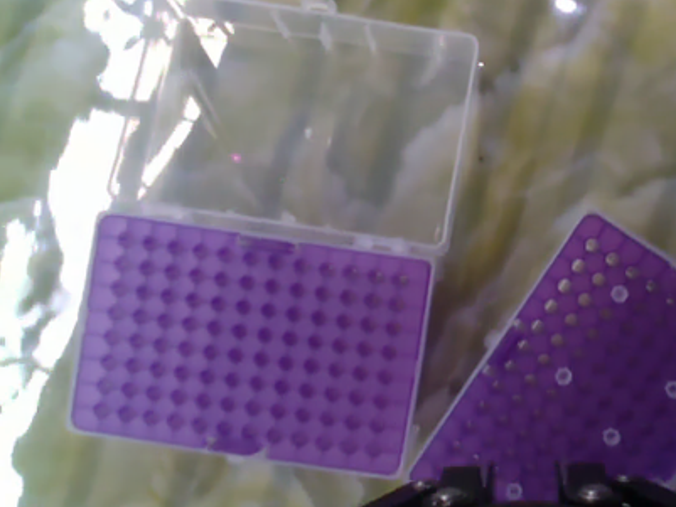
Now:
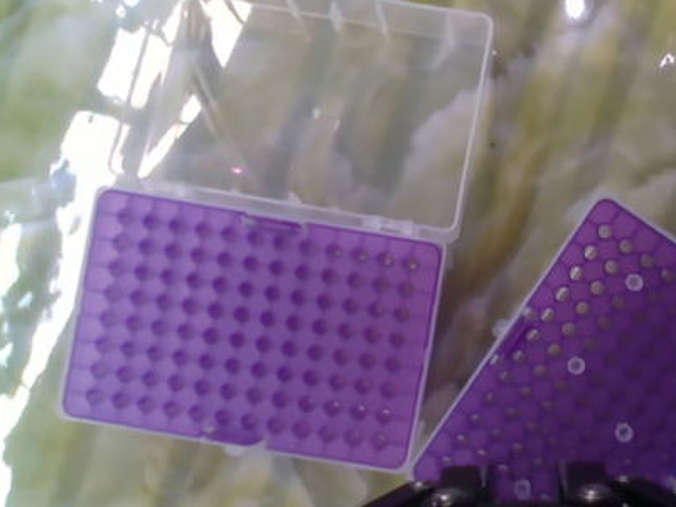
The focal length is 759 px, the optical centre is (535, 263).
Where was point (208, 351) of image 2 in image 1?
[208, 366]
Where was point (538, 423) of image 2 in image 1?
[527, 431]
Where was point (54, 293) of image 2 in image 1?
[58, 309]
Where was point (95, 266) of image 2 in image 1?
[98, 287]
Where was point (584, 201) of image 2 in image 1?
[571, 213]
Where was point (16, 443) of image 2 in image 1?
[26, 452]
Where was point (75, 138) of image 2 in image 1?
[75, 158]
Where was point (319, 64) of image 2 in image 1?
[310, 82]
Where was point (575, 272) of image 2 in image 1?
[563, 284]
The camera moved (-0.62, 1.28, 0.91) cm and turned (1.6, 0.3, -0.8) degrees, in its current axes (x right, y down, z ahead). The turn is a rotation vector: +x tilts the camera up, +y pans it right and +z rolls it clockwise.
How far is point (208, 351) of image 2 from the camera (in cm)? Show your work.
Match in image 1: (208, 366)
Lens distortion: small
Without the rotation = (208, 366) rotated by (-1.6, -0.3, 0.8) degrees = (200, 383)
Disparity in y = 383 - 351 = 32 px
Pixels from centre = 383 - 263 = 120 px
Depth = (focal length * move down - pixels from centre * move ahead) / disparity = (759 * 1.28 - 120 * 0.91) / 32 = (971.52 - 109.2) / 32 = 862.32 / 32 = 26.9 cm
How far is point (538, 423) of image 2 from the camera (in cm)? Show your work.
Match in image 1: (527, 431)
Lens distortion: small
Without the rotation = (527, 431) rotated by (-1.6, -0.3, 0.8) degrees = (520, 453)
Disparity in y = 453 - 423 = 30 px
Pixels from centre = 453 - 263 = 190 px
Depth = (focal length * move down - pixels from centre * move ahead) / disparity = (759 * 1.28 - 190 * 0.91) / 30 = (971.52 - 172.9) / 30 = 798.62 / 30 = 26.6 cm
